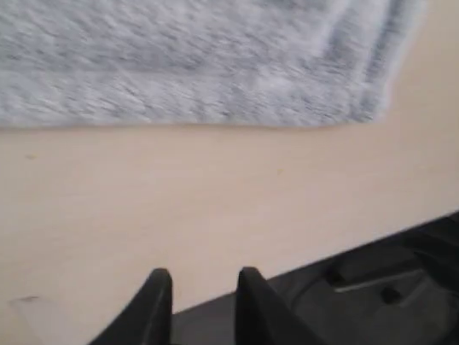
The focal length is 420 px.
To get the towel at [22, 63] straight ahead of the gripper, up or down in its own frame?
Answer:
up
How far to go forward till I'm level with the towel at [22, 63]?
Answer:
0.05m
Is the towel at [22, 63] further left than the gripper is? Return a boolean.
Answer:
true
